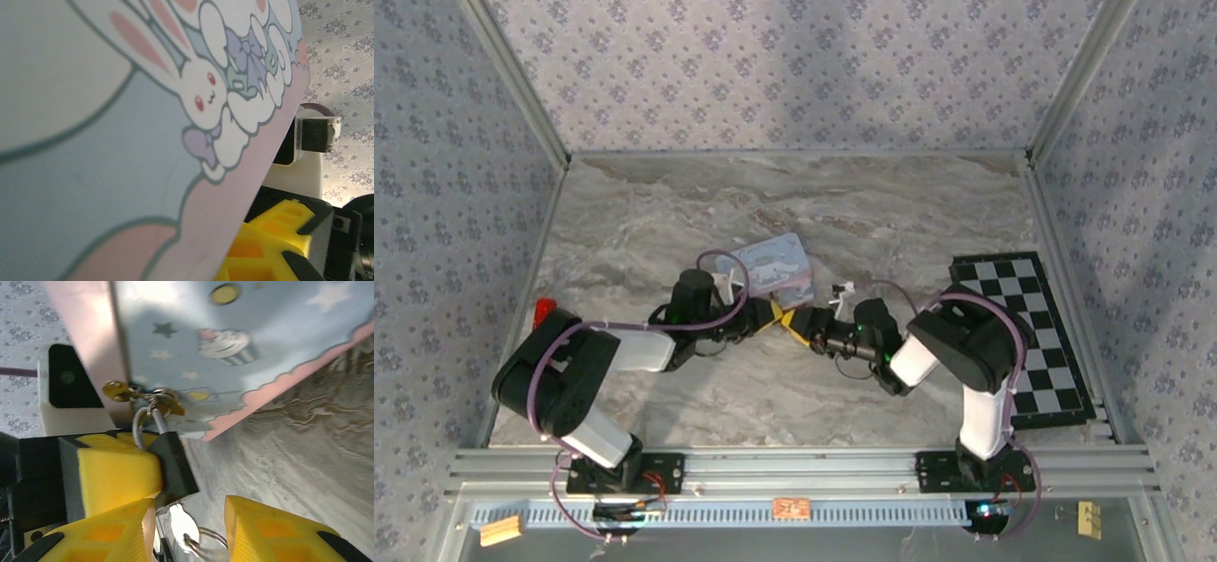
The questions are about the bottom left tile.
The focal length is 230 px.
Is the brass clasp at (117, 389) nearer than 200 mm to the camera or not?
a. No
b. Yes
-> b. Yes
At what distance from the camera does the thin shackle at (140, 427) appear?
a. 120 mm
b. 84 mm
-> a. 120 mm
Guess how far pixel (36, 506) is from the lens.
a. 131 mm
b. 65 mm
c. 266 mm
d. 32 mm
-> a. 131 mm
